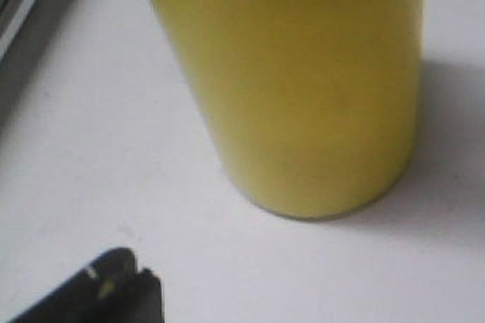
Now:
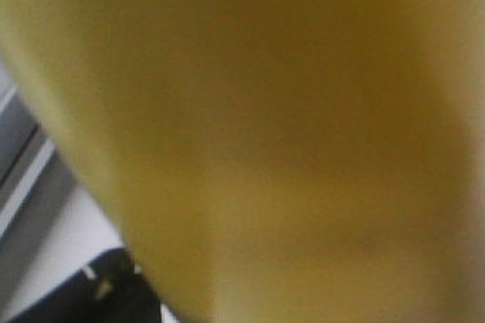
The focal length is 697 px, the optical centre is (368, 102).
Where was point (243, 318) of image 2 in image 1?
[237, 51]
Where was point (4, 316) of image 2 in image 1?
[18, 102]
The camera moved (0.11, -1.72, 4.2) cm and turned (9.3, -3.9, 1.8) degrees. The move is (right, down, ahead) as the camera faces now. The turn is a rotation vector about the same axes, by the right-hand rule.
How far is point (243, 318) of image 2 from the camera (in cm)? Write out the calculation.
Match in image 1: (237, 51)
Lens distortion: small
Without the rotation = (237, 51) rotated by (-9.3, 3.9, -1.8) degrees = (286, 168)
Disparity in y = 168 - 318 = -150 px
Pixels from centre = 168 - 102 = 66 px
Depth = (focal length * move down - pixels from centre * move ahead) / disparity = (697 * (-1.72) - 66 * 4.2) / (-150) = (-1198.84 - 277.2) / (-150) = -1476.04 / (-150) = 9.8 cm
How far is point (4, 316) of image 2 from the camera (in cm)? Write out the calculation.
Match in image 1: (18, 102)
Lens distortion: small
Without the rotation = (18, 102) rotated by (-9.3, 3.9, -1.8) degrees = (73, 225)
Disparity in y = 225 - 316 = -91 px
Pixels from centre = 225 - 102 = 123 px
Depth = (focal length * move down - pixels from centre * move ahead) / disparity = (697 * (-1.72) - 123 * 4.2) / (-91) = (-1198.84 - 516.6) / (-91) = -1715.44 / (-91) = 18.9 cm
